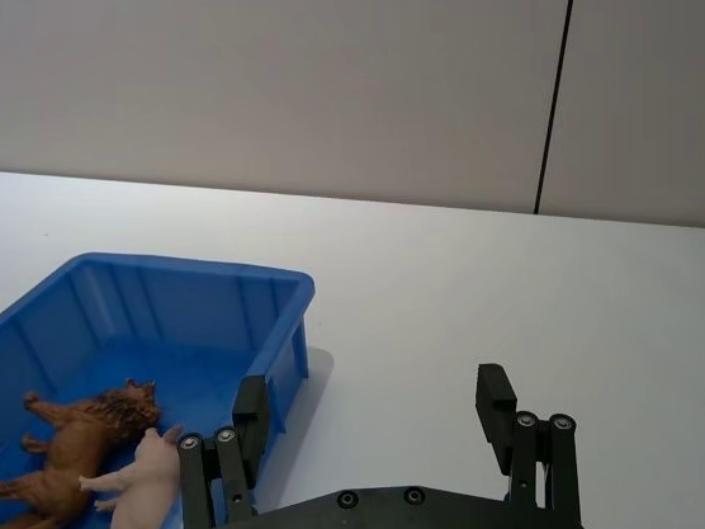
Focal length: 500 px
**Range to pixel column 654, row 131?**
approx. 0.455 metres

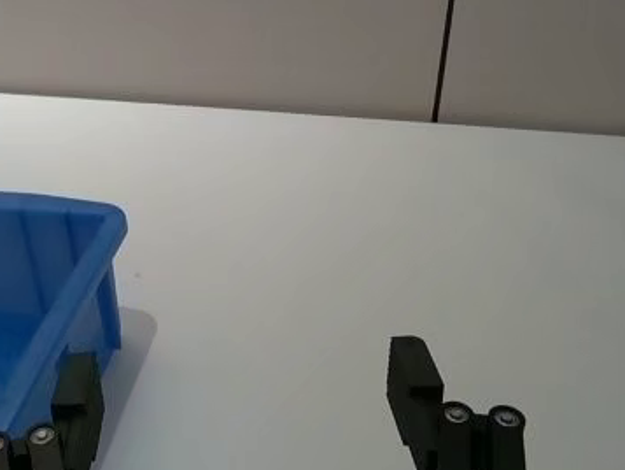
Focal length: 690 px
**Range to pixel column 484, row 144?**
approx. 0.514 metres

